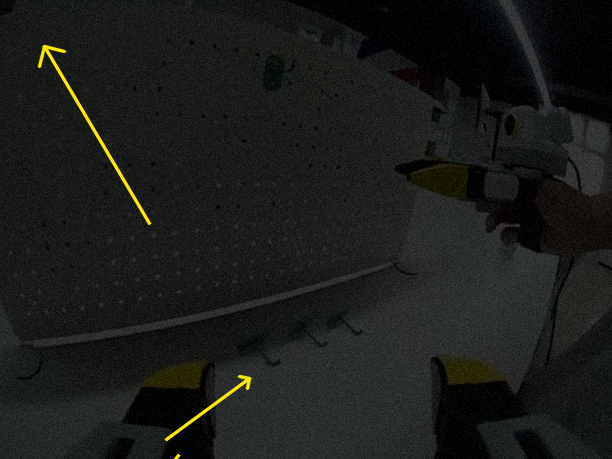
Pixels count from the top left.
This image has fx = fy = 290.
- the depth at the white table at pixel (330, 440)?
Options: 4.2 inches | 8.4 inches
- 8.4 inches
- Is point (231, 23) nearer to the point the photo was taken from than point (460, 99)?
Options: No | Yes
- Yes
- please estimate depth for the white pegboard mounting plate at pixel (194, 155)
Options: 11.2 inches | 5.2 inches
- 11.2 inches
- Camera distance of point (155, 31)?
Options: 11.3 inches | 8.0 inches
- 8.0 inches
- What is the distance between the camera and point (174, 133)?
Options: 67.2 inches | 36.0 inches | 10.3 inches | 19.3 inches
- 10.3 inches
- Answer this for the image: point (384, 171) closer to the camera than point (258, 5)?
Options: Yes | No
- Yes
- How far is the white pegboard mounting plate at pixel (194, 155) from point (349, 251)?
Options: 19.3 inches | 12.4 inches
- 12.4 inches
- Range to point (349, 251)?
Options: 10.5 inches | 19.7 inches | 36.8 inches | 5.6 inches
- 19.7 inches
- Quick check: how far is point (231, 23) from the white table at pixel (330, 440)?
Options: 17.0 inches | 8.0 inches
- 17.0 inches
